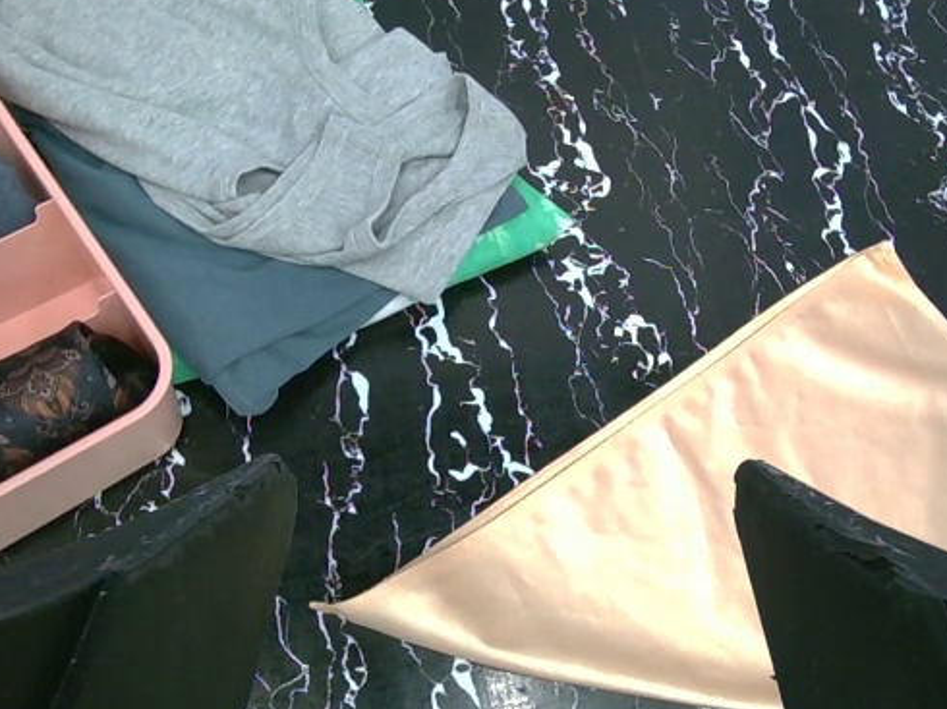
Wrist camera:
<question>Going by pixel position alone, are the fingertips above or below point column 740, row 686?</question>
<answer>The fingertips appear above point column 740, row 686 in the frame.</answer>
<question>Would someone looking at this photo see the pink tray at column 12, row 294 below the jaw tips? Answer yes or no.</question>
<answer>No.</answer>
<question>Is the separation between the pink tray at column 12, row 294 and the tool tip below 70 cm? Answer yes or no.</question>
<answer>Yes</answer>
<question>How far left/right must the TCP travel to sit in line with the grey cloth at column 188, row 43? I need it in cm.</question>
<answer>About 20 cm to the left, I think.</answer>
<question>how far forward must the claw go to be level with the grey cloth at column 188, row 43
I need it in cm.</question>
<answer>Estimated 35 cm.</answer>
